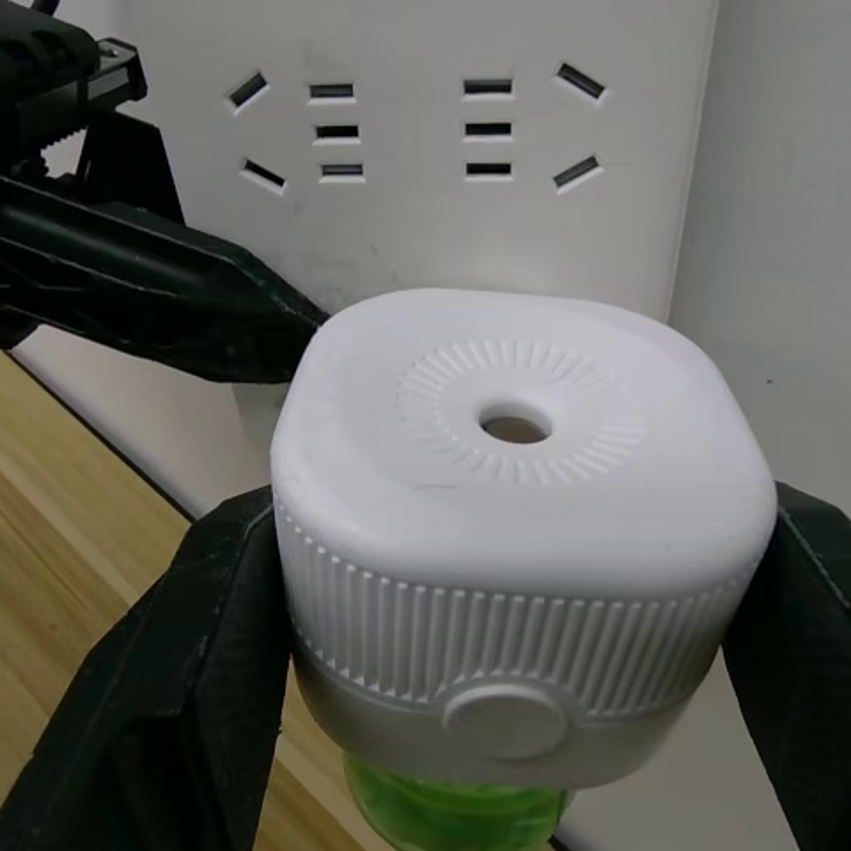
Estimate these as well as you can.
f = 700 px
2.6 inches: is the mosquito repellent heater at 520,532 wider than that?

No.

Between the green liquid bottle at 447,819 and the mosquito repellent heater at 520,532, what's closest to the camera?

The mosquito repellent heater.

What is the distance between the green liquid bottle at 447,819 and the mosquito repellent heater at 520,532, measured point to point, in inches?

2.4 inches.

